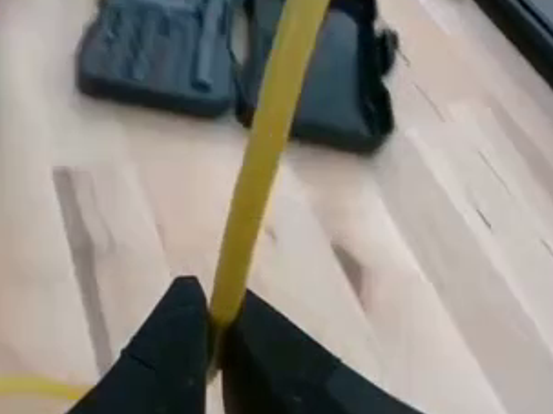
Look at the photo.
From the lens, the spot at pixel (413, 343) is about 30 centimeters away.
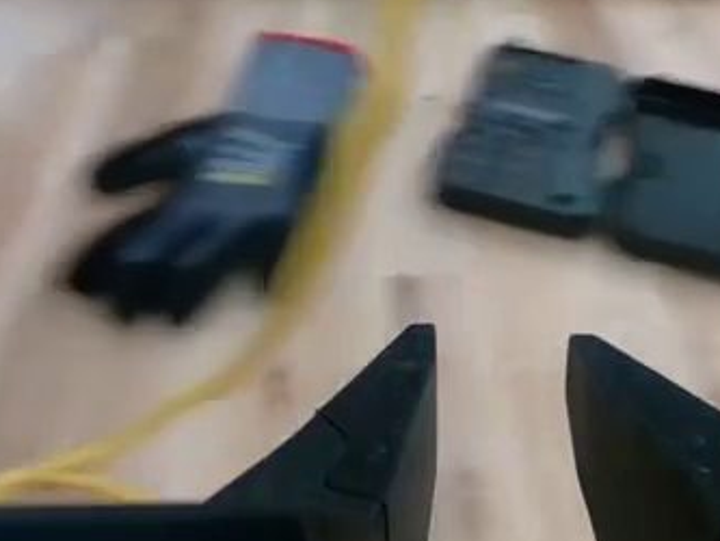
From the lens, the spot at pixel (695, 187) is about 38 centimeters away.
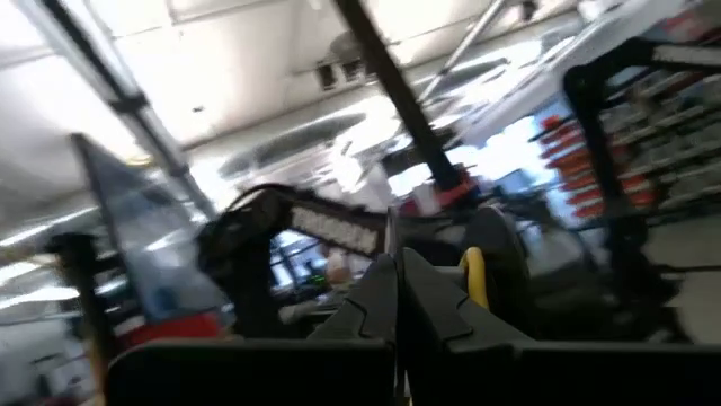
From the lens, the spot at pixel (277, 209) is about 38 centimeters away.
